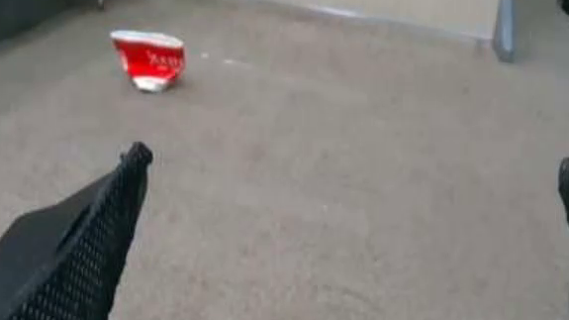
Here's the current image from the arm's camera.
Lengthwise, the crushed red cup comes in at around 135 mm.
